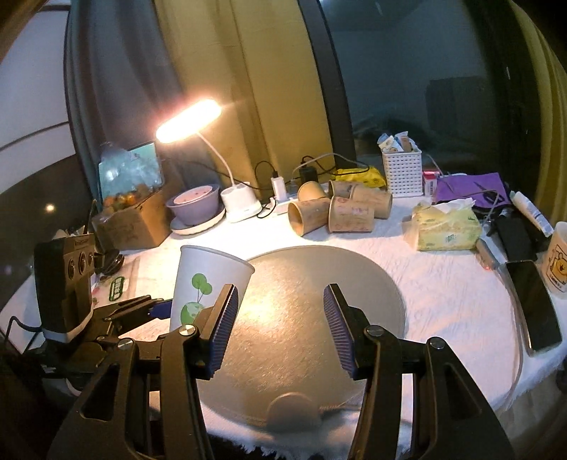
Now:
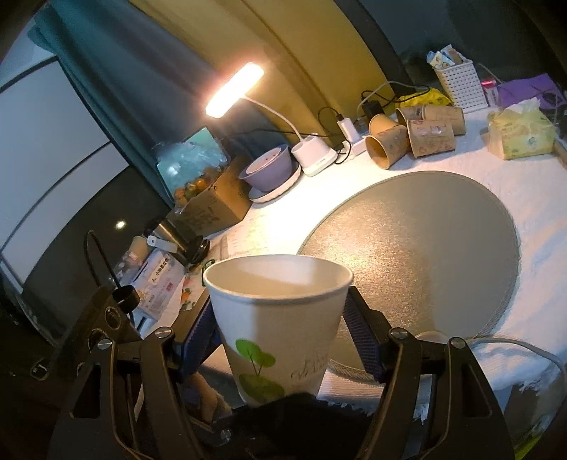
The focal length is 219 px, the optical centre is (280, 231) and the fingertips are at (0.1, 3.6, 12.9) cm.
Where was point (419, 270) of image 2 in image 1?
[300, 338]
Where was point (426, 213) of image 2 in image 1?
[320, 287]
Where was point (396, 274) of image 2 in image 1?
[278, 337]
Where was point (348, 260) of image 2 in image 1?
[239, 315]
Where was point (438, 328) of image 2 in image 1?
[307, 392]
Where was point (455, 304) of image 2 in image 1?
[328, 374]
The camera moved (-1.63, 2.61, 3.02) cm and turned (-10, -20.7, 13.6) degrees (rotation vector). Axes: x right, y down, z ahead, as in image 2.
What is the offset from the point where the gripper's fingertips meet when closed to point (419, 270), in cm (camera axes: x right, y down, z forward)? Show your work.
Match in image 1: (300, 338)
Lens distortion: too large to triangulate
Depth by eye ≈ 19.7 cm
Right of the camera ≈ 14.9 cm
Down from the camera ≈ 4.2 cm
From the fingertips = (right, down, depth) - fingertips = (14.9, 4.2, 19.7) - (0.1, 3.6, 12.9) = (14.8, 0.6, 6.8) cm
Between the fingers? no
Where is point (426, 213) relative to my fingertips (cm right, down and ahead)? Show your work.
Match in image 1: (320, 287)
Lens distortion: too large to triangulate
Depth by eye ≈ 24.1 cm
Right of the camera ≈ 19.1 cm
Down from the camera ≈ -2.3 cm
From the fingertips = (right, down, depth) - fingertips = (19.1, -2.3, 24.1) - (0.1, 3.6, 12.9) = (19.0, -5.9, 11.2) cm
Between the fingers? no
